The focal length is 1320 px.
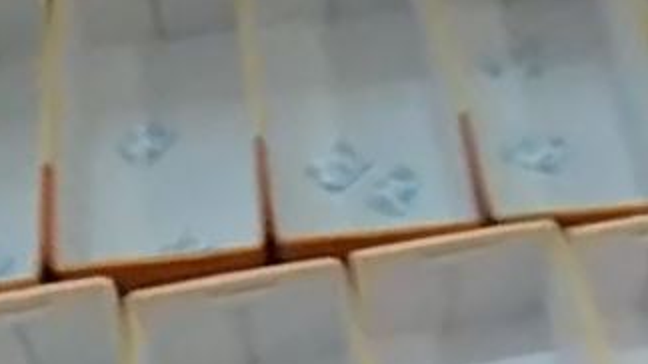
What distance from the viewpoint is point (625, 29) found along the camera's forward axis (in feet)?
3.062

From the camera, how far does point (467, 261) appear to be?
801mm

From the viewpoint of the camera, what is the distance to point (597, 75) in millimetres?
949

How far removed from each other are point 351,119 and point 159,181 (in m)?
0.141

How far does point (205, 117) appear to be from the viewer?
93.2 cm

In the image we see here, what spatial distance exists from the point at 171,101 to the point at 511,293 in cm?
28.8

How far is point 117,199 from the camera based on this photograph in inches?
35.53

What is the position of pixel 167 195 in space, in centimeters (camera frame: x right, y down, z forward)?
(-10.7, 0.9, 90.2)

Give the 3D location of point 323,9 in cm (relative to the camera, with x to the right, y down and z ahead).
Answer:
(-0.1, -12.6, 96.8)

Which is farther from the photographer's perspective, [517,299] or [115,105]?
[115,105]

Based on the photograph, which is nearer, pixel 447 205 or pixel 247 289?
pixel 247 289

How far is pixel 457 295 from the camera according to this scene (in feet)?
2.675

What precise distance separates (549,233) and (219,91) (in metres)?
0.295

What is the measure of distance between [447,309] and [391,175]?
12.3cm

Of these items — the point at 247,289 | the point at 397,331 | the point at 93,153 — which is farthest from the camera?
the point at 93,153

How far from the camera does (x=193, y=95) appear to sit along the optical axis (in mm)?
942

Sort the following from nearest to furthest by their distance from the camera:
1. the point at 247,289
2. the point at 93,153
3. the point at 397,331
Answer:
the point at 247,289
the point at 397,331
the point at 93,153

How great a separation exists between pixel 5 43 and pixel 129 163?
5.52 inches

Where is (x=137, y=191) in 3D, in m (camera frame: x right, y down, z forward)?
(-0.128, 0.006, 0.906)

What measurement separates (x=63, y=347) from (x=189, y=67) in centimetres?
25.2

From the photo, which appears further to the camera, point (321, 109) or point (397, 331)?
point (321, 109)

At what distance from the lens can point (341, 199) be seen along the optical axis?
2.885 ft

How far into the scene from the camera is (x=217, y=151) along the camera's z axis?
91.6 centimetres
